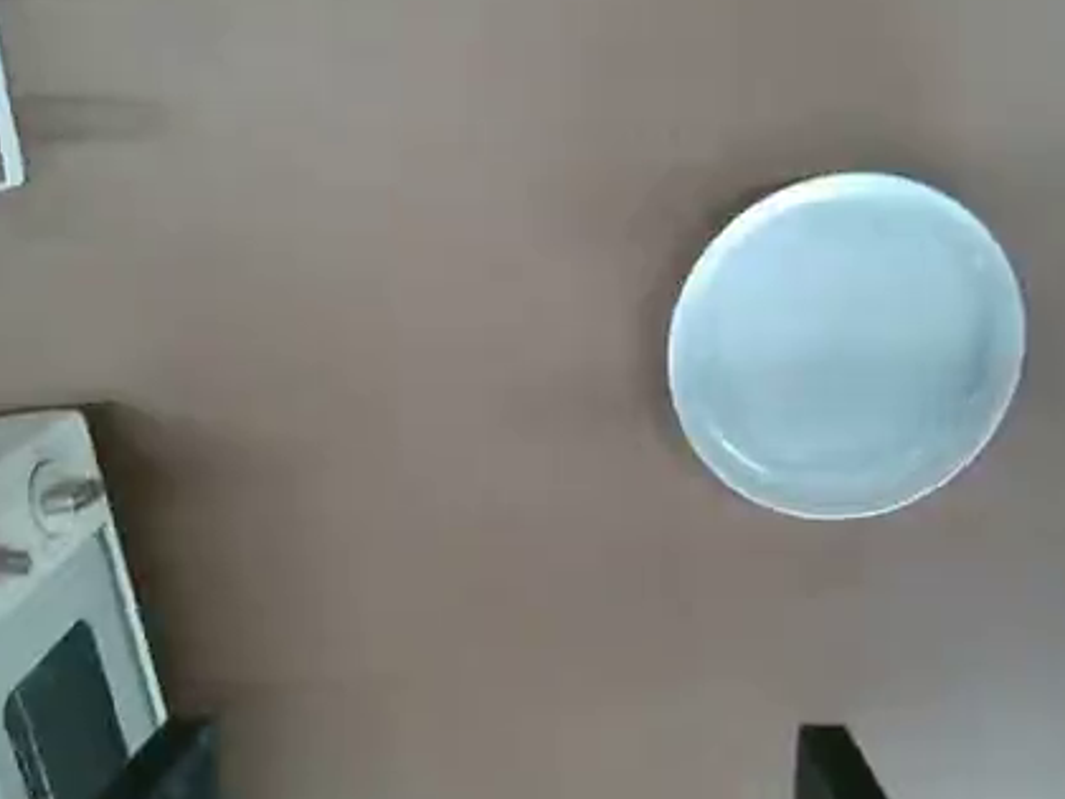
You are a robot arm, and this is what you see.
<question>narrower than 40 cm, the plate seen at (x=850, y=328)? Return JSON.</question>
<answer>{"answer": true}</answer>
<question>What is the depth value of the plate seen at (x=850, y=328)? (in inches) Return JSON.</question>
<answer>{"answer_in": 20.6}</answer>
